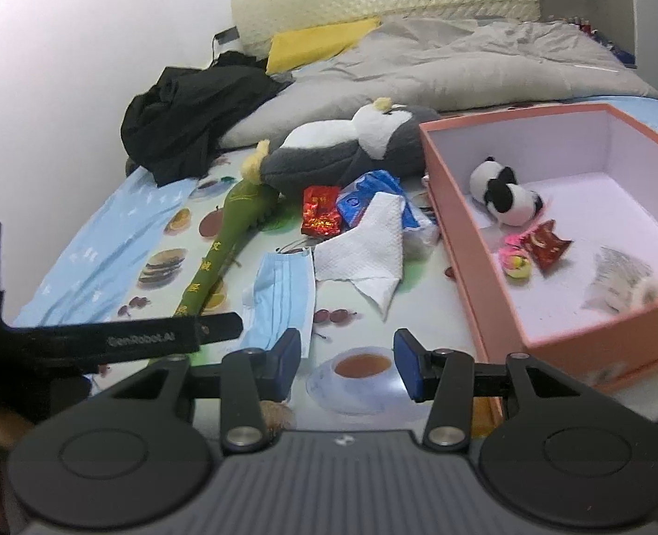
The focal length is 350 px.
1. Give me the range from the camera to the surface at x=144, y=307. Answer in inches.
18.9 inches.
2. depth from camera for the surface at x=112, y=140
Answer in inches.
55.6 inches.
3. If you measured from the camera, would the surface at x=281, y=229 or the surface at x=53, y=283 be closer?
The surface at x=281, y=229.
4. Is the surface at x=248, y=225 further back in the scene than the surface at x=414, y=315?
Yes.
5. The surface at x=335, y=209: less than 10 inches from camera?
No.
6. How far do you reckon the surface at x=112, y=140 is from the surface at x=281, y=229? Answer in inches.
57.7 inches.
